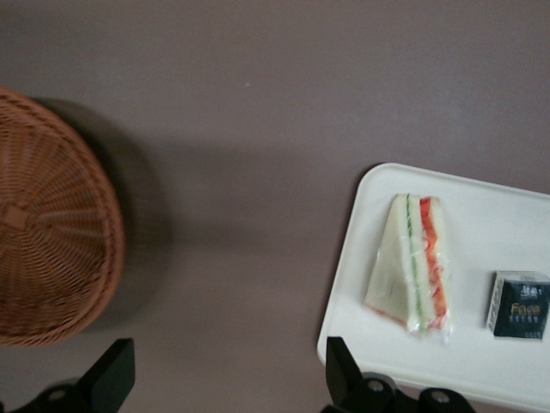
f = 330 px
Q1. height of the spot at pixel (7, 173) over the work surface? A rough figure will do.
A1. Roughly 0.02 m

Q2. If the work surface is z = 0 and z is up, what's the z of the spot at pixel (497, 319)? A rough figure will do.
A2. Roughly 0.02 m

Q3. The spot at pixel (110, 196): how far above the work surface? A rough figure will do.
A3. Roughly 0.06 m

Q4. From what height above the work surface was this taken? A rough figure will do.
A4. Roughly 0.38 m

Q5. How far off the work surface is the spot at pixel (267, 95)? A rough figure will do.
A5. Roughly 0.00 m

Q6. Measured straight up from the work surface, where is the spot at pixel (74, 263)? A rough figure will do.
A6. Roughly 0.02 m

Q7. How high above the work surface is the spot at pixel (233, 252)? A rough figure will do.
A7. Roughly 0.00 m

